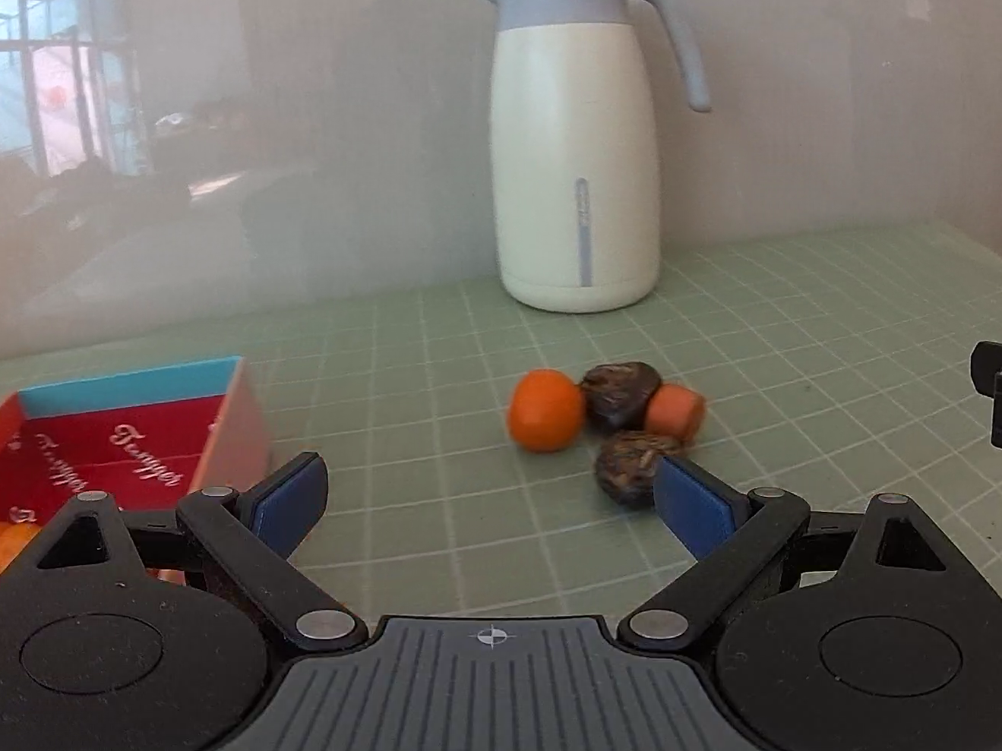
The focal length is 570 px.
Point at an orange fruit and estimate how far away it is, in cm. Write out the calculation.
Location: (545, 414)
Edges: (545, 369), (545, 451)
Size in pixels = 451 - 369 = 82 px
Physical size ~ 3.9 cm
Distance from the camera = focal length * physical size / size in pixels = 570 * 3.9 / 82 = 27.1 cm
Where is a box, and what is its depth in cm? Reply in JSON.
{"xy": [153, 435], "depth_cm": 28.0}
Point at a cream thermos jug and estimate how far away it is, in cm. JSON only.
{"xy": [570, 105], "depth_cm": 36.2}
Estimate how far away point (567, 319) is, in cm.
41.3
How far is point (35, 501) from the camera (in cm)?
24.2
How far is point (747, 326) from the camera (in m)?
0.371
